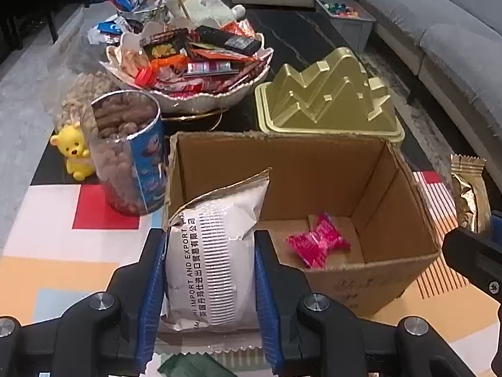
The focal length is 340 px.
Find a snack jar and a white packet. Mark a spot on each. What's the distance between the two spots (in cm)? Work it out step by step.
Snack jar: at (125, 178), depth ~ 39.8 cm
White packet: at (210, 245), depth ~ 9.8 cm
Gap across the image ~ 10.1 cm
Depth gap = 39.8 - 9.8 = 30.0 cm
Total distance = sqrt(gap across the image**2 + depth gap**2) = sqrt(10.1**2 + 30.0**2) = 31.7 cm
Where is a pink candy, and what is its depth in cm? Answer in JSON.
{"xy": [313, 245], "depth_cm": 36.3}
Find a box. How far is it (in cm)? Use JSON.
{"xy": [355, 178], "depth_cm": 37.0}
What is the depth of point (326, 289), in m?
0.25
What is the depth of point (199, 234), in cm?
9.9
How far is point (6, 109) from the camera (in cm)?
136.1
